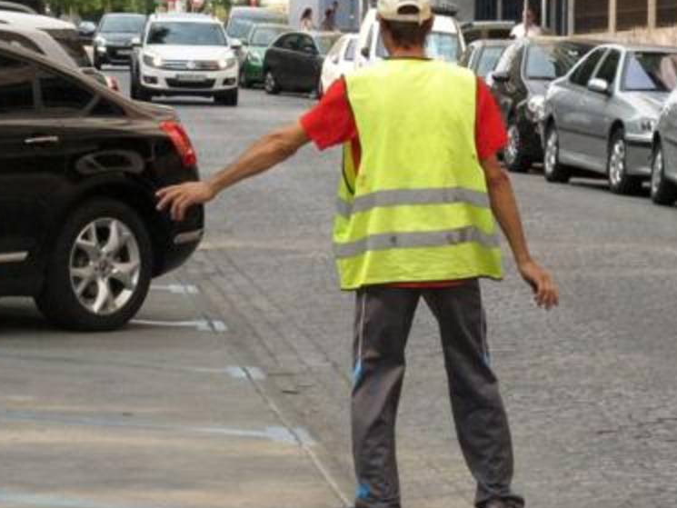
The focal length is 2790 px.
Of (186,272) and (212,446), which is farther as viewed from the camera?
(186,272)

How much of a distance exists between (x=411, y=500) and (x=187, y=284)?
8056 millimetres

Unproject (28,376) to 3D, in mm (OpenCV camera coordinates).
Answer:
(-1385, 548, 12500)

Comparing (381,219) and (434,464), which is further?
(434,464)

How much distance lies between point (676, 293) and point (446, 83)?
8224mm

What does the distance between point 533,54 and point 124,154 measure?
62.2ft

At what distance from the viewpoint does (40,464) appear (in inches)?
394

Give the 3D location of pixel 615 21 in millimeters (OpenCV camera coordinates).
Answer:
(5635, -4730, 56718)

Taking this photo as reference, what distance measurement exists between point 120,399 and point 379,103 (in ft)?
12.1

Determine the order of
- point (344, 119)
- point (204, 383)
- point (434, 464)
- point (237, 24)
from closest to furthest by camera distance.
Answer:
point (344, 119), point (434, 464), point (204, 383), point (237, 24)

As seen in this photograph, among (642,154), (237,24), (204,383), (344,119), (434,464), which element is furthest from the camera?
(237,24)

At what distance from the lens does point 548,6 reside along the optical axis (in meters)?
66.9

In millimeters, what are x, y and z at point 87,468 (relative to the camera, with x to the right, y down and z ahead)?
(-892, 763, 9948)

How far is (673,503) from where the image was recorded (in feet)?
30.6

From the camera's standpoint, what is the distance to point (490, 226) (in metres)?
8.59

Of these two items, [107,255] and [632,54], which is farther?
[632,54]

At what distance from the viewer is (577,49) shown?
1318 inches

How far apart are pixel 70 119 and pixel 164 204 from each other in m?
5.73

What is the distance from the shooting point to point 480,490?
28.5 feet

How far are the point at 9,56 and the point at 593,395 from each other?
12.7 feet

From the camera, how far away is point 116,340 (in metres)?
14.0

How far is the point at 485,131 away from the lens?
28.1 feet

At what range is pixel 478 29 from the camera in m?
53.0
